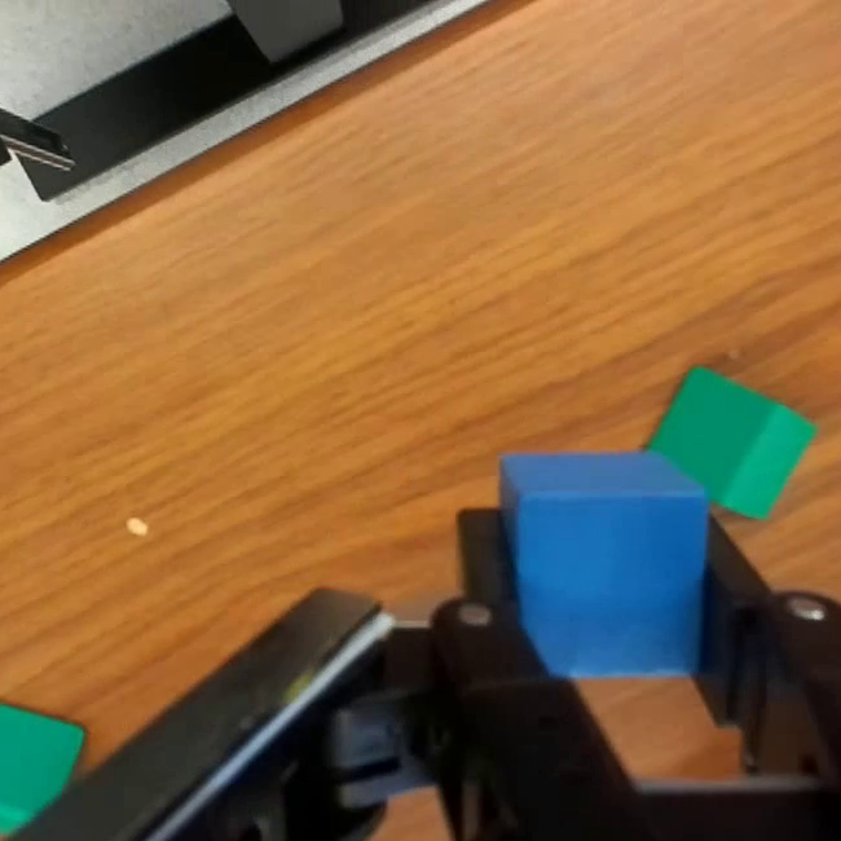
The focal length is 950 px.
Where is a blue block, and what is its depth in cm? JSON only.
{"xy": [604, 509], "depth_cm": 14.4}
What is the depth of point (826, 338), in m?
0.257
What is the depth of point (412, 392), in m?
0.257
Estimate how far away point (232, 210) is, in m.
0.243
